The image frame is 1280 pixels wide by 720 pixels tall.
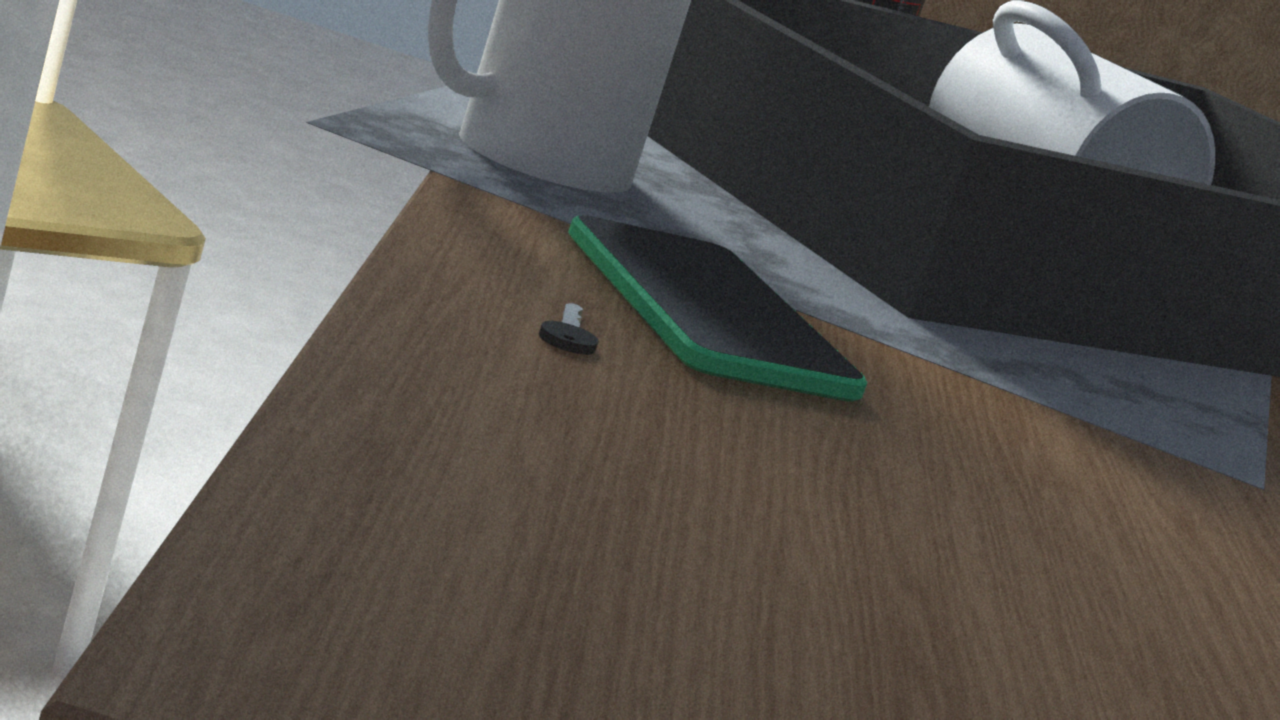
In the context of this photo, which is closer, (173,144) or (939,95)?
(939,95)

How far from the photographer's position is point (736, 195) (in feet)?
3.367

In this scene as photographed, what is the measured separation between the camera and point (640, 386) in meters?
0.723

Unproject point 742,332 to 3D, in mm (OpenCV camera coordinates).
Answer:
(35, -9, 786)

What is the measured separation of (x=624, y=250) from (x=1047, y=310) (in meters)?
0.203

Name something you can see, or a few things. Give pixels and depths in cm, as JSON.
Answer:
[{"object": "phone", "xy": [715, 310], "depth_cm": 80.2}]

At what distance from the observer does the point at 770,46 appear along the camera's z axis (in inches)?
40.05

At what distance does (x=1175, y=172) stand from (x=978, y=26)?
0.459 m

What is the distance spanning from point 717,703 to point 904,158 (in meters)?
0.448

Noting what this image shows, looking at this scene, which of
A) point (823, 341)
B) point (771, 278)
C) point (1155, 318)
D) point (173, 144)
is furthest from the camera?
point (173, 144)

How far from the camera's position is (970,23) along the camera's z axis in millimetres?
1582

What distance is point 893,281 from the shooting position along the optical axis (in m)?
0.926

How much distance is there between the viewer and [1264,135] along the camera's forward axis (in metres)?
1.287

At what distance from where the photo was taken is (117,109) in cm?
430.0

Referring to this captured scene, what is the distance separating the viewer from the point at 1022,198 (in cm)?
91.8

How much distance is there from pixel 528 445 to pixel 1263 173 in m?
0.757

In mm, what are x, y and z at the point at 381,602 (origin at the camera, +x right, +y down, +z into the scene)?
(-57, 54, 514)
